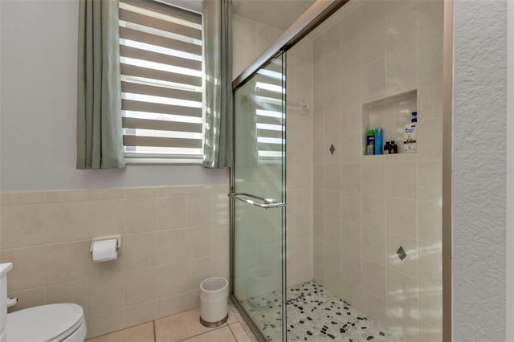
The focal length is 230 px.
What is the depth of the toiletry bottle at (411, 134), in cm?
148.9
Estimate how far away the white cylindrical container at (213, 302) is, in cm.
153.4
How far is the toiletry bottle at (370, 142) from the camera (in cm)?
174.8
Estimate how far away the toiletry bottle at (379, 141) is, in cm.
169.9
